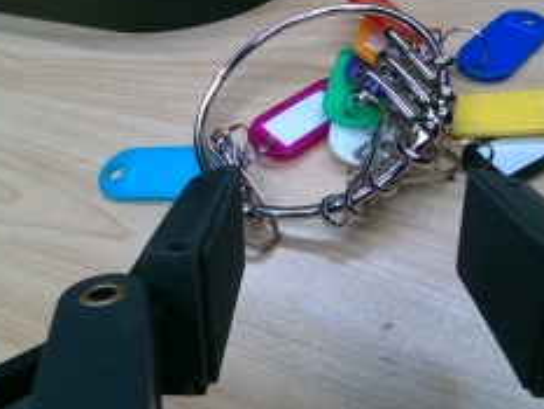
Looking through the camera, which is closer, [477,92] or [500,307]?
[500,307]

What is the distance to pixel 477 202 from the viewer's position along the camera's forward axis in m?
0.093

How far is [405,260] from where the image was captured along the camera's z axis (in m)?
0.141

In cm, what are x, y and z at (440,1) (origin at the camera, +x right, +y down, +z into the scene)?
(7.3, -8.9, 21.3)

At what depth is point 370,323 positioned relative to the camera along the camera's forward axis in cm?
13.3

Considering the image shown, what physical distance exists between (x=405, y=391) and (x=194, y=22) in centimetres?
18.1

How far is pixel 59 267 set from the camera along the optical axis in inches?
6.36

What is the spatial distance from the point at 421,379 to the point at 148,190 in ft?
0.336

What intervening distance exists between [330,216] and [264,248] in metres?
0.022

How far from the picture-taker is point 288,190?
16.4cm

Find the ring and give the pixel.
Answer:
(409,85)

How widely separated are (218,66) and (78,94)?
0.059 meters

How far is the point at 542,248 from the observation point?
7.1cm

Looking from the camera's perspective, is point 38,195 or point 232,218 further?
point 38,195

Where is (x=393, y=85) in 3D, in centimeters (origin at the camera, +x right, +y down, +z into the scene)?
(3.8, -3.7, 15.5)

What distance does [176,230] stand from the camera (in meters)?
0.080

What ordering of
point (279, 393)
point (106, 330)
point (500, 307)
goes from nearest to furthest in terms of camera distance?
point (106, 330)
point (500, 307)
point (279, 393)

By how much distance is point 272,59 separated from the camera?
0.207 metres
